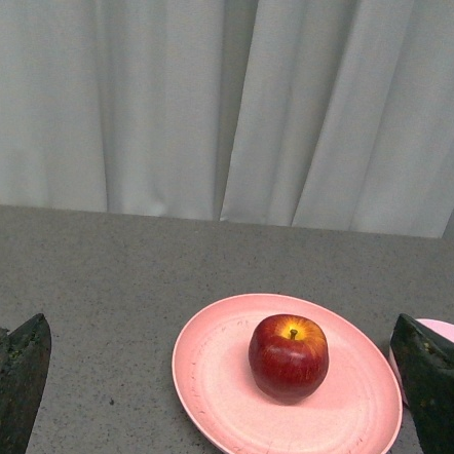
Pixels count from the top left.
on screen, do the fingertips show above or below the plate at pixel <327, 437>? above
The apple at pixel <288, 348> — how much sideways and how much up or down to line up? 9cm right, 20cm down
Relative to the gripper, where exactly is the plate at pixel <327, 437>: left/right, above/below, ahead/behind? 13cm right, 27cm down, 17cm forward
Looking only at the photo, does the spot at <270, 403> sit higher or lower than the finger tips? lower
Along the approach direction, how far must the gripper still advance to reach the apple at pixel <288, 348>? 20cm
